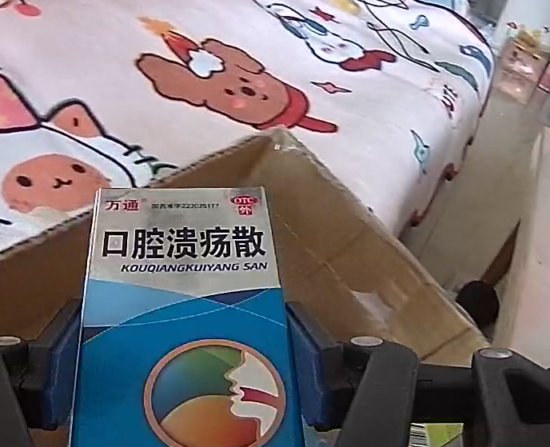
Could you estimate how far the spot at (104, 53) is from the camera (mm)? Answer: Maybe 655 millimetres.
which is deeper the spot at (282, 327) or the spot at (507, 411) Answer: The spot at (282, 327) is further away.
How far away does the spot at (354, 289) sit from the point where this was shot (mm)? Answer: The depth is 283 millimetres.
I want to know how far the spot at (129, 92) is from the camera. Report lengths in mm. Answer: Estimated at 621 millimetres.
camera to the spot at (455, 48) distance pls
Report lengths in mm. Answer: Roughly 1432 millimetres from the viewpoint.
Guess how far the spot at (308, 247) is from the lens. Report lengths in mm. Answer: Around 285 millimetres.
